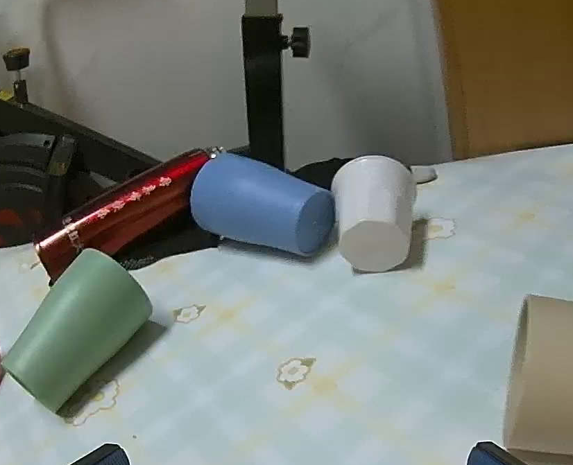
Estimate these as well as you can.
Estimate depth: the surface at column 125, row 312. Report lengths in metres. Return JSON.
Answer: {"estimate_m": 0.34}
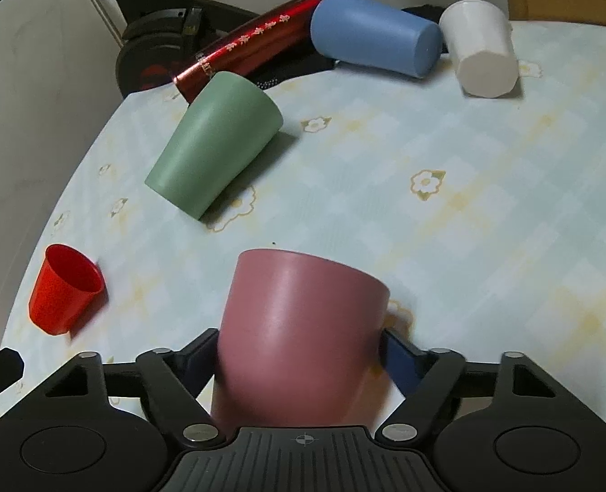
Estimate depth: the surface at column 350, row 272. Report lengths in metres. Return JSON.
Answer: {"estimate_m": 0.11}
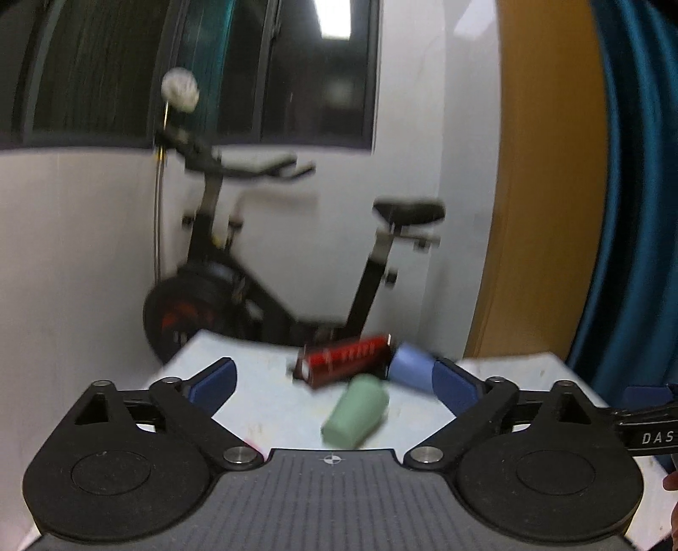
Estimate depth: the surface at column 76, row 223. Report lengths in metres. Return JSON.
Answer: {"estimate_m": 0.73}
